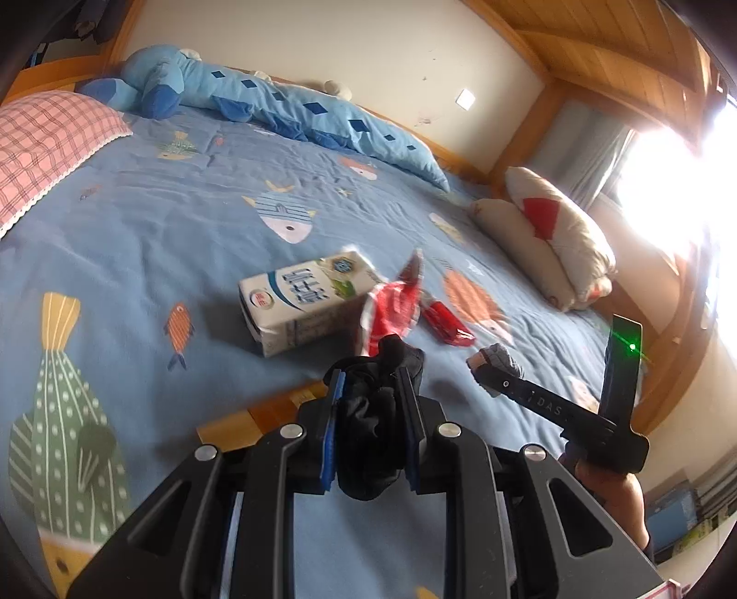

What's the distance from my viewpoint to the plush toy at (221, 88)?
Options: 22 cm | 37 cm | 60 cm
60 cm
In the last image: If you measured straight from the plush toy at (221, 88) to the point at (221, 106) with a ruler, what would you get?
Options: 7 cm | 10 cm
7 cm
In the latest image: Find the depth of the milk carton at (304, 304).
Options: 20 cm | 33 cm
20 cm
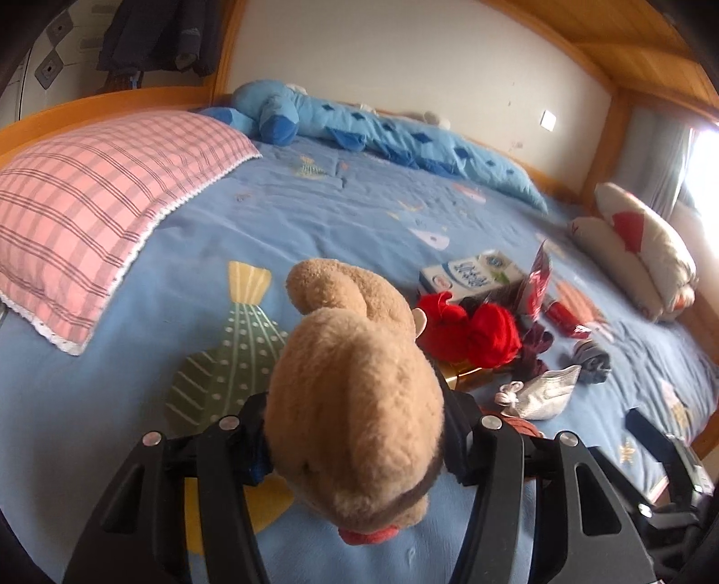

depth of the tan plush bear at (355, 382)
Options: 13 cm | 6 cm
6 cm
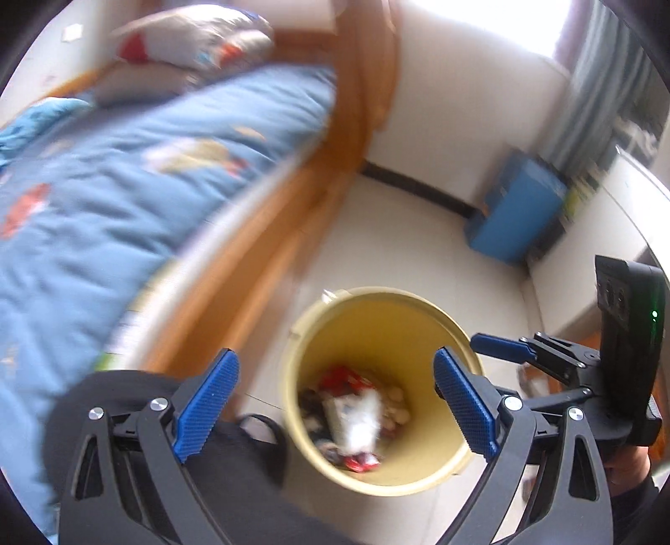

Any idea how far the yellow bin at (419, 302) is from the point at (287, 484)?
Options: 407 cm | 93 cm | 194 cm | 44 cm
44 cm
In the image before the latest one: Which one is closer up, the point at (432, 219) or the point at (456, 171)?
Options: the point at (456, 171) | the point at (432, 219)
the point at (432, 219)
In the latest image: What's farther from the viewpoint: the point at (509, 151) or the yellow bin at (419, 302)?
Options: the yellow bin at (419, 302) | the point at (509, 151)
the point at (509, 151)
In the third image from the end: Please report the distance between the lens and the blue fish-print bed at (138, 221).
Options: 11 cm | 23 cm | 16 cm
23 cm
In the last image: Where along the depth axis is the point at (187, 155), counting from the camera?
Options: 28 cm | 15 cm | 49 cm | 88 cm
28 cm
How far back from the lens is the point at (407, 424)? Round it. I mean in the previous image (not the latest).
6 cm
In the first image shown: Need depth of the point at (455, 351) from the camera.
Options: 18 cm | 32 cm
32 cm
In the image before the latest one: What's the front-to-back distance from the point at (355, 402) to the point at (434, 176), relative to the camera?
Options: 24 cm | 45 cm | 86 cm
86 cm
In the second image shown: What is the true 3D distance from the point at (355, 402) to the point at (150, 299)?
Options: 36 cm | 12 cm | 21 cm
21 cm
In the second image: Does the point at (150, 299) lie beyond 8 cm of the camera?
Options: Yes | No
Yes
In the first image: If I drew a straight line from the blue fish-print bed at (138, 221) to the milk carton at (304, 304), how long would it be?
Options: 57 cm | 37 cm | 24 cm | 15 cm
24 cm
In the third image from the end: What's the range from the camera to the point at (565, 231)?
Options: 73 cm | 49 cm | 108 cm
73 cm
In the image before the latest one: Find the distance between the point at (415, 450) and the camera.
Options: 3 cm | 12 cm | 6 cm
6 cm
